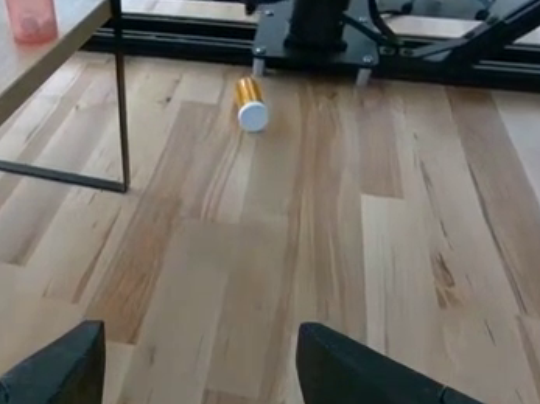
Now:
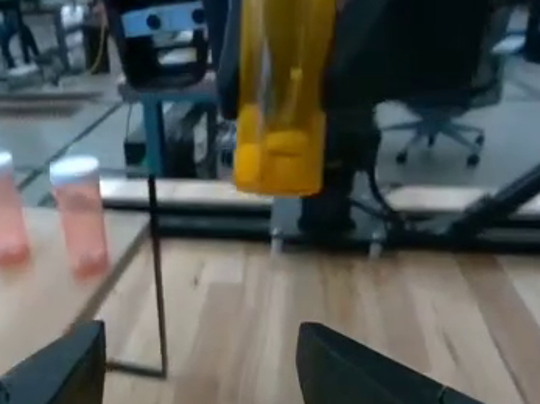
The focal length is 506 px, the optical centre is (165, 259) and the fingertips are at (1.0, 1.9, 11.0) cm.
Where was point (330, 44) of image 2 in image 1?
out of view
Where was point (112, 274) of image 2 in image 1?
[61, 45]
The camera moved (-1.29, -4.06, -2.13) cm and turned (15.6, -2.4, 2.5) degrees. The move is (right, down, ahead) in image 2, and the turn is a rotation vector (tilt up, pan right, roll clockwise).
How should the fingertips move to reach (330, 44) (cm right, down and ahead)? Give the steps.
Match in image 1: out of view, so can't triangulate
Depth by eye ≈ 10.7 cm
Right of the camera = (x − centre x) × depth ÷ focal length = (330 − 165) × 10.7 ÷ 506 = 3.5 cm
Down from the camera = (y − centre y) × depth ÷ focal length = (44 − 259) × 10.7 ÷ 506 = -4.5 cm
From the fingertips = (right, down, depth) − fingertips = (3.5, -4.5, 10.7) − (1.0, 1.9, 11.0) = (2.5, -6.4, -0.3) cm
Would the fingertips close on that exact spot? no
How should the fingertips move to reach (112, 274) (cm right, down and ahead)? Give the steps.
Match in image 1: (61, 45)
Lens distortion: small
With the camera's turn undone = (61, 45) rotated by (-15.6, 2.4, -2.5) degrees = (84, 199)
Parallax in y = 199 − 274 = -75 px
Pixels from centre = 199 − 259 = -60 px
Depth = (focal length × move down − pixels from centre × move ahead) ÷ parallax = (506 × (-4.06) − (-60) × (-2.13)) ÷ (-75) = (-2054.36 − 127.8) ÷ (-75) = -2182.16 ÷ (-75) = 29.1 cm
Right of the camera = (x − centre x) × depth ÷ focal length = (112 − 165) × 29.1 ÷ 506 = -3.0 cm
Down from the camera = (y − centre y) × depth ÷ focal length = (274 − 259) × 29.1 ÷ 506 = 0.9 cm
From the fingertips = (right, down, depth) − fingertips = (-3.0, 0.9, 29.1) − (1.0, 1.9, 11.0) = (-4.0, -1.0, 18.1) cm
Would the fingertips close on that exact spot? no
